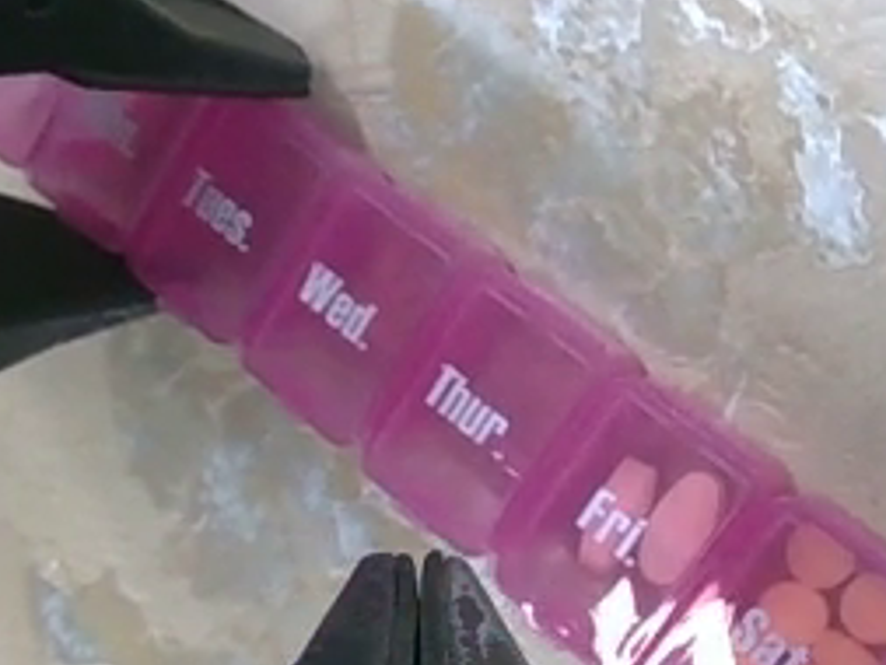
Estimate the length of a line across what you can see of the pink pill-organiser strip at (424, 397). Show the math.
Actual size ≈ 3.9 cm
Edge pixels: (368, 471), (519, 273)
Apparent size = √((519 - 368)² + (471 - 273)²) = 249 px
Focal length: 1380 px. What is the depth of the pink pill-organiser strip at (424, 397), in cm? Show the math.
Distance = focal length × actual size / apparent size = 1380 × 3.9 / 249 = 21.6 cm
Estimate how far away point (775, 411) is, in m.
0.212
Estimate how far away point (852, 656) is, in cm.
19.1
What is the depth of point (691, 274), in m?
0.218
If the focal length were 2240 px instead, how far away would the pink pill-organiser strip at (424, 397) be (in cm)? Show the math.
Distance = focal length × actual size / apparent size = 2240 × 3.9 / 249 = 35.1 cm
